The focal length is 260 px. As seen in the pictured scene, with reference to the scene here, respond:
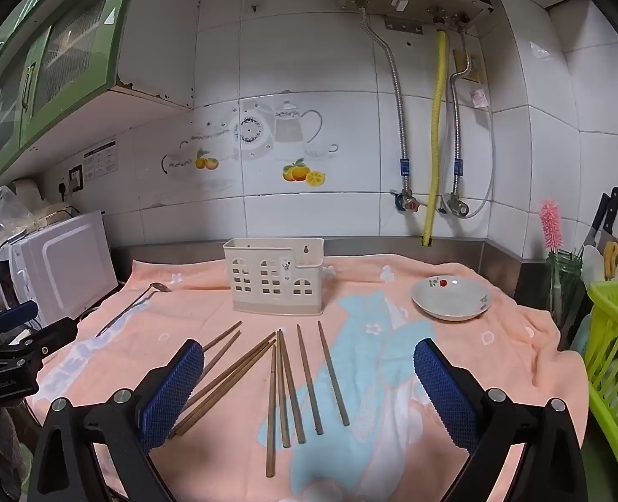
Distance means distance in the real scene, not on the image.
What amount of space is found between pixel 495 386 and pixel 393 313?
263 mm

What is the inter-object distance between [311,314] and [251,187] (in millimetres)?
331

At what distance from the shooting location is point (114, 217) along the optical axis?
0.65 m

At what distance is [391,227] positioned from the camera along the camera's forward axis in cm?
62.0

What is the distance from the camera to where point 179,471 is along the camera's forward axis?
7.13 inches

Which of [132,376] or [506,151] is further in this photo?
[506,151]

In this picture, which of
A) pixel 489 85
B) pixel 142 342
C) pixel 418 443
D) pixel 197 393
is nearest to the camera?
pixel 418 443

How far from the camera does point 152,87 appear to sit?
36.1cm

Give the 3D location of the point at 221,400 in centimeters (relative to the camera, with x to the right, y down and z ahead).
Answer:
(-12.0, 20.2, 29.6)

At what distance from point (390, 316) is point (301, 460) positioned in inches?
13.37

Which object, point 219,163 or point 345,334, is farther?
point 219,163

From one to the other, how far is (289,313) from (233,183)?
33.9cm

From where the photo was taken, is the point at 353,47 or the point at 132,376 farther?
the point at 353,47

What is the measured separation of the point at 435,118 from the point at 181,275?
0.74m

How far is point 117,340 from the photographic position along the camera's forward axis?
1.316 feet

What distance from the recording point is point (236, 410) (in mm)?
282

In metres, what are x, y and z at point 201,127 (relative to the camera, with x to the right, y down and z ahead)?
(-0.266, -0.315, 0.561)

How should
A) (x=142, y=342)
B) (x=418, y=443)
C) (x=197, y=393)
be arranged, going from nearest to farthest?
1. (x=418, y=443)
2. (x=197, y=393)
3. (x=142, y=342)

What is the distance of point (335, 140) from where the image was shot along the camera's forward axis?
56.3 cm

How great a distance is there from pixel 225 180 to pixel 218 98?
218 mm

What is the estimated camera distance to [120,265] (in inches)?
26.20

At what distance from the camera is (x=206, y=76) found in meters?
0.52

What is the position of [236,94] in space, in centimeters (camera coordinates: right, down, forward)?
(-17.4, -38.4, 53.3)
